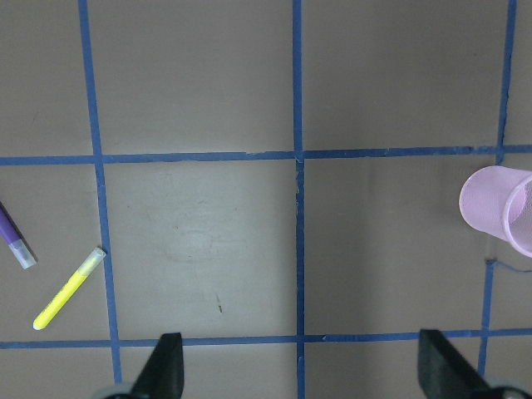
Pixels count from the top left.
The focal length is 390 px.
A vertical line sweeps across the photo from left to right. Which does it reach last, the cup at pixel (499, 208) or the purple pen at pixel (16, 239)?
the cup
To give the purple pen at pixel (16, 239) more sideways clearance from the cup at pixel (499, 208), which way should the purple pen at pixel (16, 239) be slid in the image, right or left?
left
